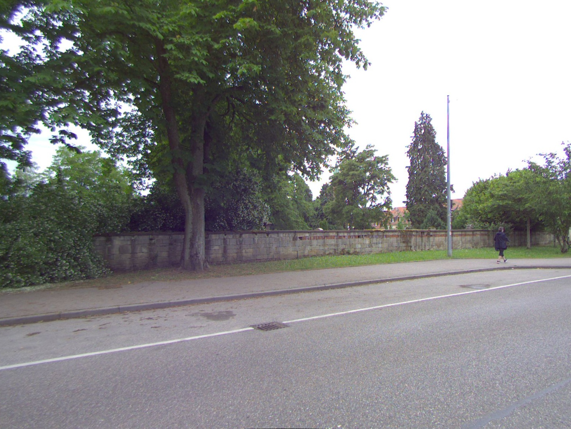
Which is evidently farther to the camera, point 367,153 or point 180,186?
point 367,153

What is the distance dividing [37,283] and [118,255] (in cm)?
358

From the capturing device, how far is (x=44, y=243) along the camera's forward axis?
9.61 m

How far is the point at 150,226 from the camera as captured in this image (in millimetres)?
14157

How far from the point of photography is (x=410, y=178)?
5626 centimetres

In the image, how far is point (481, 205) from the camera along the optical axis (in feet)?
99.3

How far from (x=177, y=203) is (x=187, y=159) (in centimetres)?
299

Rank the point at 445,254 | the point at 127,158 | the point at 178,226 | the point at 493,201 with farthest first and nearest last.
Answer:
the point at 493,201 > the point at 445,254 > the point at 127,158 > the point at 178,226

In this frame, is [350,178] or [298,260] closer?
[298,260]

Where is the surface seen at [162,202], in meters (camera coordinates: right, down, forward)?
(-5.21, -0.50, 14.96)

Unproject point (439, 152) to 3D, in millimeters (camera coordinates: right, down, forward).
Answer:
(24338, -9416, 55507)

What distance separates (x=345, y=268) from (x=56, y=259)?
9.13 meters

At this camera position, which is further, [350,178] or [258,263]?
[350,178]

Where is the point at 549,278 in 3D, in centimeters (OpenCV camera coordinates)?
(814, 189, 1073)

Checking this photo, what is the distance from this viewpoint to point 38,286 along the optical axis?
898 cm

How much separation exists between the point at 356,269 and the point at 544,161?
51.9 feet

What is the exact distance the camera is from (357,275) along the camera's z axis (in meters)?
11.1

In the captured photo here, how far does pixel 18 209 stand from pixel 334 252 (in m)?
13.1

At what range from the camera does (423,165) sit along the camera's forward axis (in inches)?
2140

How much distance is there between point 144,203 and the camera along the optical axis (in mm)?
15527

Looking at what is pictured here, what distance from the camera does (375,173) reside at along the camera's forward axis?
2104 inches

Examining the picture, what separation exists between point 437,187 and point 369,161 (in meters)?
12.3

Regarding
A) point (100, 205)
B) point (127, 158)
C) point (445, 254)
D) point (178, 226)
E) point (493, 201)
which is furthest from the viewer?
point (493, 201)
